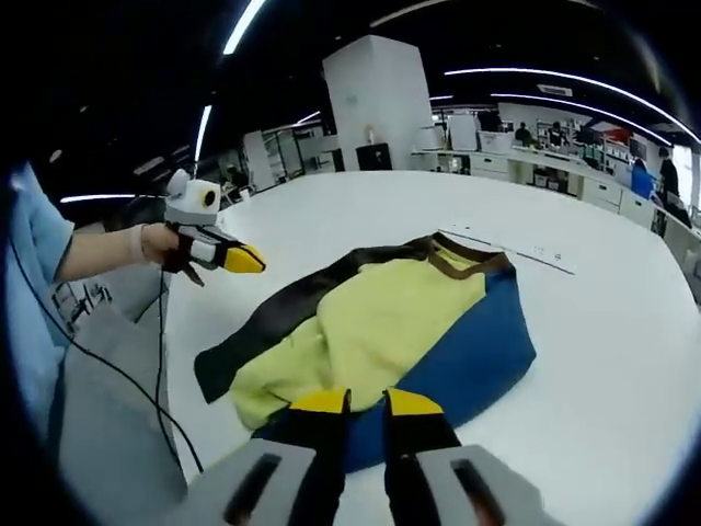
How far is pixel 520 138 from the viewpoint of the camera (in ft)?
11.427

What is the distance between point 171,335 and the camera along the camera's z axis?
1.028 ft

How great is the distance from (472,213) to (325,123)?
349.9cm

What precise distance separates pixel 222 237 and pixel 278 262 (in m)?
0.194

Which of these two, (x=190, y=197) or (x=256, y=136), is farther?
(x=256, y=136)

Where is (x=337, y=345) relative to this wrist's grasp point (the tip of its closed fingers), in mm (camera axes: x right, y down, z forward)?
(-32, -2, 58)

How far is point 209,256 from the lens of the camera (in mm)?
234

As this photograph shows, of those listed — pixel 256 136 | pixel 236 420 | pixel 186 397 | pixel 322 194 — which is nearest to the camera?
pixel 236 420

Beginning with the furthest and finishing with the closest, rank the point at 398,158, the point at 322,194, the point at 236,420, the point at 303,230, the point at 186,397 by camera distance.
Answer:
the point at 398,158, the point at 322,194, the point at 303,230, the point at 186,397, the point at 236,420

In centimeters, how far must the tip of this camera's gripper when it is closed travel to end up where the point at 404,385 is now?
6.0

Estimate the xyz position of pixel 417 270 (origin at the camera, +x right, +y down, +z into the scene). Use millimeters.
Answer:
(78, -16, 322)

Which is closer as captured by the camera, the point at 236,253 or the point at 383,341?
the point at 383,341

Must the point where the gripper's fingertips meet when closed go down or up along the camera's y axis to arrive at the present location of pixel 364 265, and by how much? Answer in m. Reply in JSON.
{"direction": "up", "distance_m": 0.076}

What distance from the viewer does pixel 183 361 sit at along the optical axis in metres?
0.259

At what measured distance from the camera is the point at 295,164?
18.429 feet

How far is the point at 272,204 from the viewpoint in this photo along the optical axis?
105.0cm

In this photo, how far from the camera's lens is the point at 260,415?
6.56 inches

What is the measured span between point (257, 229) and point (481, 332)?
72.7 cm

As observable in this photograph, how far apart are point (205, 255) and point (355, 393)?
0.229 meters

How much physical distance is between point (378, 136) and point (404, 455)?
298.3cm

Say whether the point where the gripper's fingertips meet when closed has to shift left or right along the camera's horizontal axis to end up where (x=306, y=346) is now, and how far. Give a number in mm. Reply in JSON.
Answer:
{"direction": "left", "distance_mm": 62}

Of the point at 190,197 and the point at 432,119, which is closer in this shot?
the point at 190,197

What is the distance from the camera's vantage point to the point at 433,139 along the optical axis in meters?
2.082

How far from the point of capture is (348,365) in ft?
0.588

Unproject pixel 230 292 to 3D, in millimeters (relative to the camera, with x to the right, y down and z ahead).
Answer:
(-258, 21, 399)

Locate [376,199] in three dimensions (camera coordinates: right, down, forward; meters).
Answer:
(0.044, -0.265, 0.719)

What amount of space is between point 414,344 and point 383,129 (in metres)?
2.830
